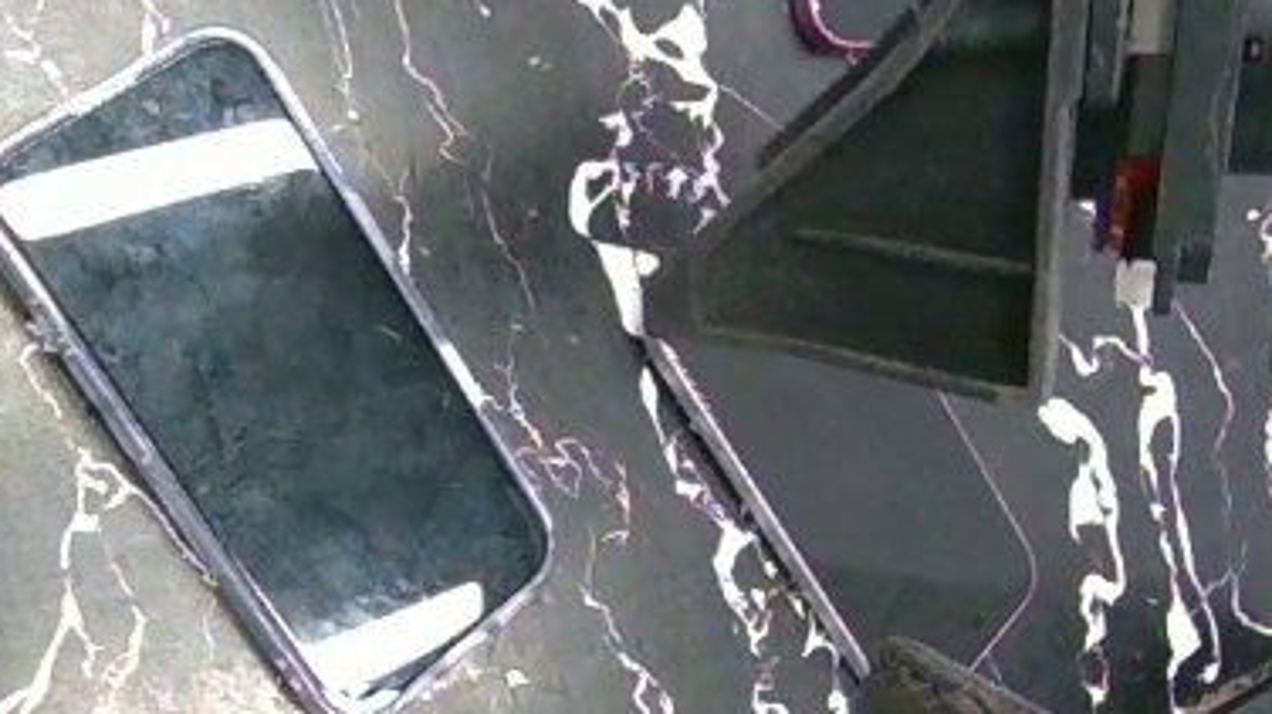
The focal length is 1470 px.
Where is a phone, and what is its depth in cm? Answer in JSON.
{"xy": [180, 238], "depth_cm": 31.3}
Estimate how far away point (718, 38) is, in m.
0.397
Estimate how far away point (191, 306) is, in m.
0.314
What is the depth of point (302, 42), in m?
0.340
